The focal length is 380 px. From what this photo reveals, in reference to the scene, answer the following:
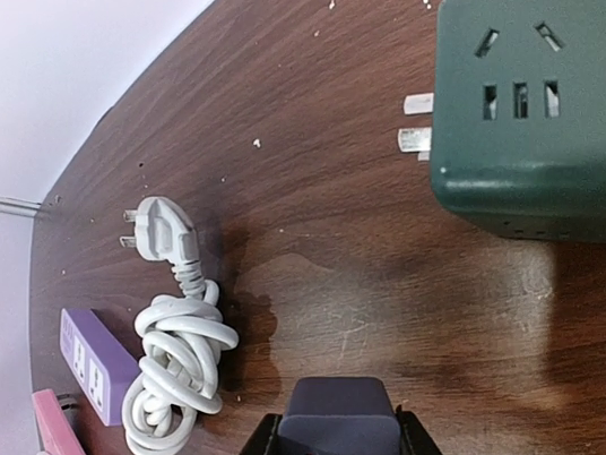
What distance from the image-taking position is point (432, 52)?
0.461ft

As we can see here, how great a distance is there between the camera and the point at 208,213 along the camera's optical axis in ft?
0.741

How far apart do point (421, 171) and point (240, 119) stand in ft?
0.406

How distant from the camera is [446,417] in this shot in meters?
0.116

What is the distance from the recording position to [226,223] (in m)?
0.212

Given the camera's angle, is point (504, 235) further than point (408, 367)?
No

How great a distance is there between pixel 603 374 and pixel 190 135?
26.5cm

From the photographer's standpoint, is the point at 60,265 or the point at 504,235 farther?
the point at 60,265

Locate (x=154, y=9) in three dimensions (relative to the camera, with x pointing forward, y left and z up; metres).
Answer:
(0.305, 0.144, 0.204)

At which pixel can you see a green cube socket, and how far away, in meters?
[540, 105], 0.059 meters

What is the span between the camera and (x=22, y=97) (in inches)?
15.44

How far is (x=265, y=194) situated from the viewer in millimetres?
194

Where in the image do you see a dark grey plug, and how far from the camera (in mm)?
[339,434], 76 mm

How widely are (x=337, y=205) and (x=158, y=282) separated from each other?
15.8cm

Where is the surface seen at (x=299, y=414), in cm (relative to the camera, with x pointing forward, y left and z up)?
(7.9, 0.1, -4.2)

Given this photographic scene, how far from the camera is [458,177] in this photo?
2.81 inches

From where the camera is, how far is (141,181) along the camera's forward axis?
0.303 meters

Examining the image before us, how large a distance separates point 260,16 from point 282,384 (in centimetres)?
22.1

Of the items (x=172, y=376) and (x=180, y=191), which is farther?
(x=180, y=191)
